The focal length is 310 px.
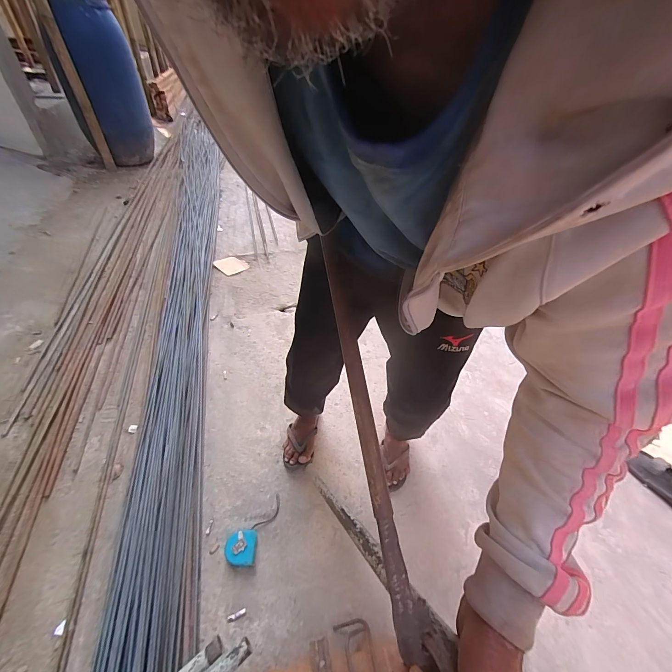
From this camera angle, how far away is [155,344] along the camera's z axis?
4.142ft

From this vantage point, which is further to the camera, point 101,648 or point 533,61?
point 101,648

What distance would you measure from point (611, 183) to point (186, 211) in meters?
2.384

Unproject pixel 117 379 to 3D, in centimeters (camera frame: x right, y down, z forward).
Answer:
(-79.5, 15.8, 113.7)

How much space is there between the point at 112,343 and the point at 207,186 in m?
1.693

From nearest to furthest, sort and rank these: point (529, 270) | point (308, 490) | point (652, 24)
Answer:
point (652, 24) < point (529, 270) < point (308, 490)

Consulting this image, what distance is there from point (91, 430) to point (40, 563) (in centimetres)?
35.1

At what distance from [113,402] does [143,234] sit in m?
1.250

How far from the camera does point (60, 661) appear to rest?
637mm

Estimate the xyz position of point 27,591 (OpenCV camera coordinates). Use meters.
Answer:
(-0.701, 0.580, 0.710)

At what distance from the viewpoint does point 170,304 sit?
4.683 ft

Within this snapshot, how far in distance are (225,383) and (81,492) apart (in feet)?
1.640

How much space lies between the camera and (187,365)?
3.911 feet

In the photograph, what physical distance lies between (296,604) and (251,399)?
0.617 meters

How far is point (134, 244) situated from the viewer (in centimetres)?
182.9

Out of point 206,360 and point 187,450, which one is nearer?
point 187,450

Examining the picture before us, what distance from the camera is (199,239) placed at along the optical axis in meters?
1.812

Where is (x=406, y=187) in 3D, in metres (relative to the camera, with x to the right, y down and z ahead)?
(0.042, -0.089, 0.189)

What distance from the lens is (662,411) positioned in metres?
0.218

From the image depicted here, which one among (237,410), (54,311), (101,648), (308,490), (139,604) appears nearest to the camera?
(101,648)

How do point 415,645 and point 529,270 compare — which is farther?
point 415,645

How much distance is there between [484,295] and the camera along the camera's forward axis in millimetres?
225

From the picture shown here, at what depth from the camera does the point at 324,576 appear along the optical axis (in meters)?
0.794
